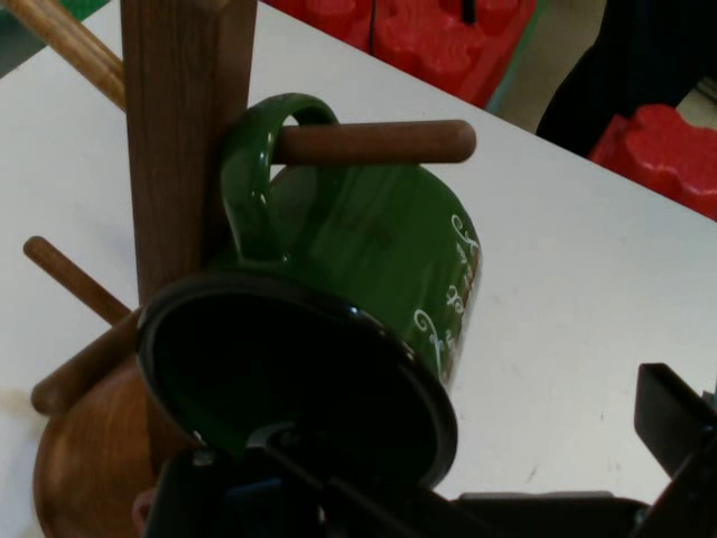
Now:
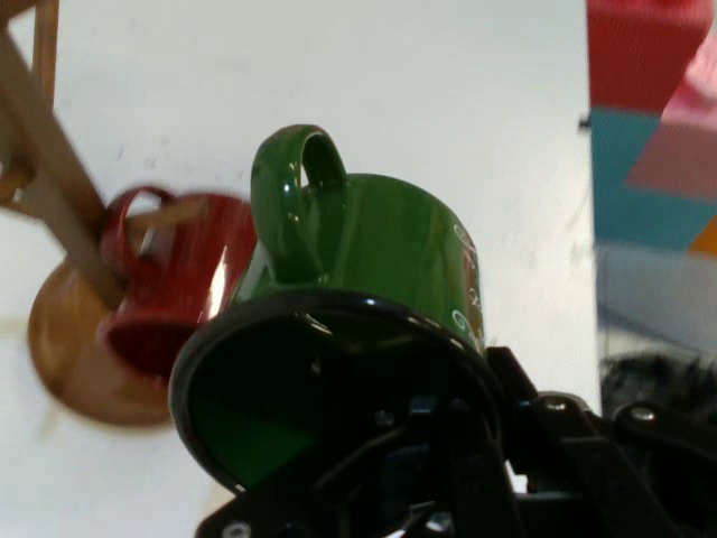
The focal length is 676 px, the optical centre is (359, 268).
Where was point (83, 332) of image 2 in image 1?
[108, 447]
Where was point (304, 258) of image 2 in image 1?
moved
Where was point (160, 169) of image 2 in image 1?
hidden
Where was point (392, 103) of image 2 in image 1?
[512, 302]
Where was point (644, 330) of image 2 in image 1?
out of view
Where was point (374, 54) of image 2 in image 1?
[506, 242]
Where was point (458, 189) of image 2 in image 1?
[561, 427]
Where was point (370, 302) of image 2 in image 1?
moved
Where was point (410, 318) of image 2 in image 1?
moved
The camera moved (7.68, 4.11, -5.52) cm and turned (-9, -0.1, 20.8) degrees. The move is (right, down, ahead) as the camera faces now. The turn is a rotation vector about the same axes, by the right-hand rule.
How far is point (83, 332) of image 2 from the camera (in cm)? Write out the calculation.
Same point in image 1: (108, 447)
Lens distortion: small
Corrected for the turn = (108, 447) rotated by (9, 0.1, -20.8) degrees = (177, 413)
Shift in x = 177 - 83 = 94 px
Pixels from centre = 177 - 359 = -182 px
Depth = (focal length × move right - pixels from centre × move ahead) / shift = (676 × 7.68 - (-182) × (-5.52)) / 94 = (5191.68 - 1004.64) / 94 = 4187.04 / 94 = 44.5 cm
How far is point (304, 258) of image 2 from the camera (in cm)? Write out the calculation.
Same point in image 1: it moved, so can't triangulate
Estimated depth ≈ 13.9 cm
